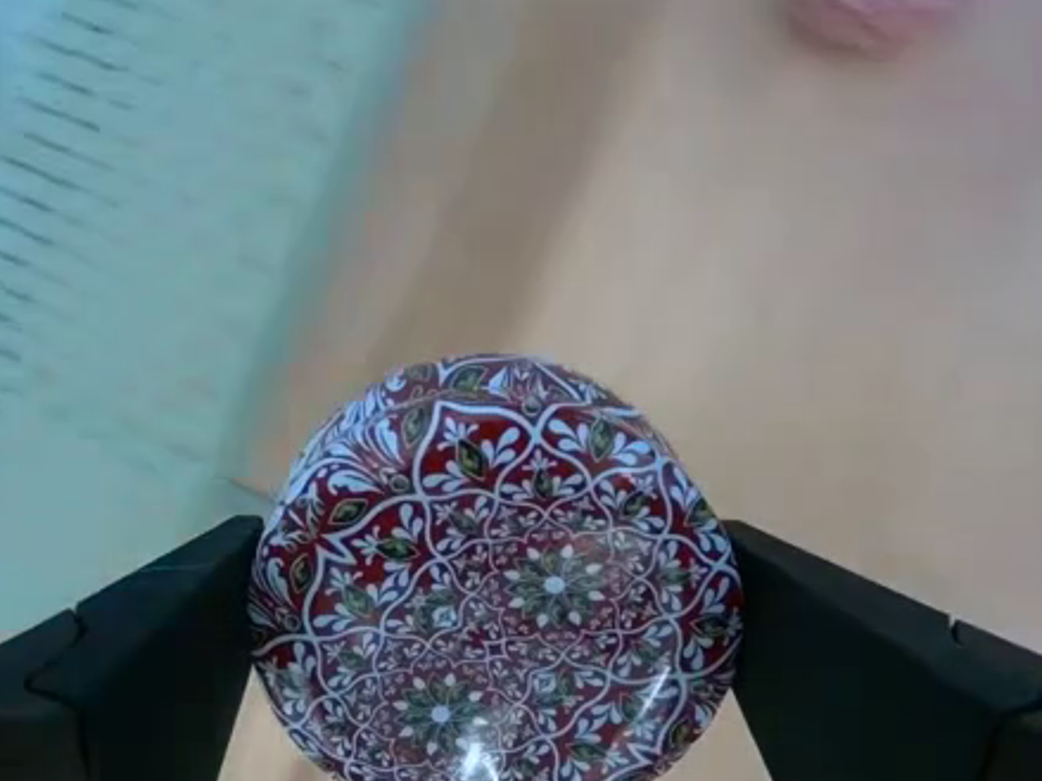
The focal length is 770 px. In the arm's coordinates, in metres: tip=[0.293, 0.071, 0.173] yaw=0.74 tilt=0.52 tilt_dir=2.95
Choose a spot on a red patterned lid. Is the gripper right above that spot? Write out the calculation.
Red patterned lid: at (494, 589)
Going straight down, the gripper lands at: (481, 552)
Offset right in the picture ≈ 0.005 m
Offset up in the picture ≈ -0.002 m
Picture right, in the arm's axes = (cos(yaw), sin(yaw)) = (cos(0.74), sin(0.74)) = (0.738, 0.674)
Picture up, in the arm's axes = (-sin(yaw), cos(yaw)) = (-0.674, 0.738)
Move = offset right × picture right + offset up × picture up = 0.005 × (0.738, 0.674) + (-0.002) × (-0.674, 0.738) = (0.005, 0.002) m
Goal = tip + move = (0.293, 0.071) + (0.005, 0.002) = (0.298, 0.073) m
Length of the move = √(0.005² + 0.002²) = 0.005 m
Lined up (within 0.02 m)? 0.005 < 0.02, so yes
